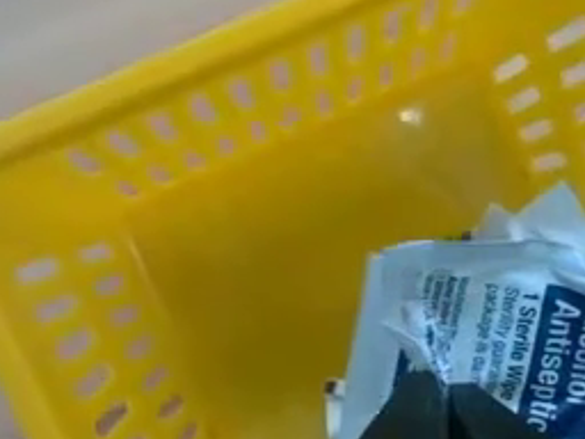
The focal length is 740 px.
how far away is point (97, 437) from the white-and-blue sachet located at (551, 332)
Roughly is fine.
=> 75 mm.
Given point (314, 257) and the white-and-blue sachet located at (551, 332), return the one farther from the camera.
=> Point (314, 257).
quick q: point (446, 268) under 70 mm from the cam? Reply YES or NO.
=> NO.
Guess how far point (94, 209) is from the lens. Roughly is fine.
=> 153 mm.
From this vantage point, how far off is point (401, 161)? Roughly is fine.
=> 169 mm.
